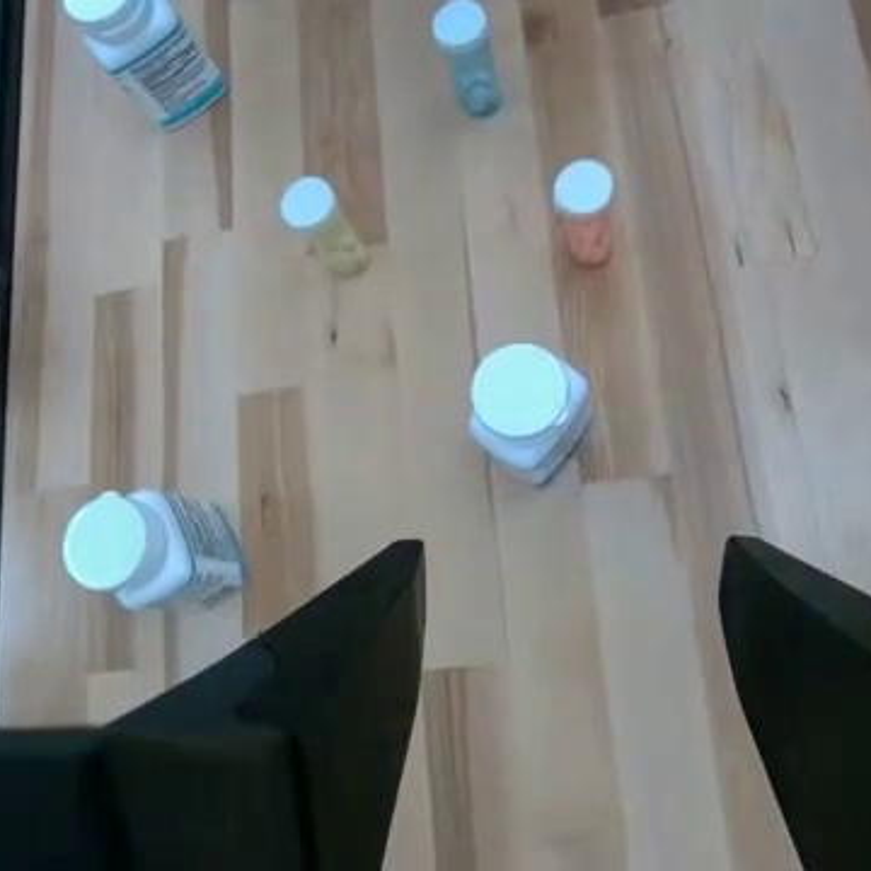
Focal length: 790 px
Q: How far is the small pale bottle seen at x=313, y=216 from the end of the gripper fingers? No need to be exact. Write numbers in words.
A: thirty-one centimetres
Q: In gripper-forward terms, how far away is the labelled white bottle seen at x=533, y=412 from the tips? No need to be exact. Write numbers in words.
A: twenty centimetres
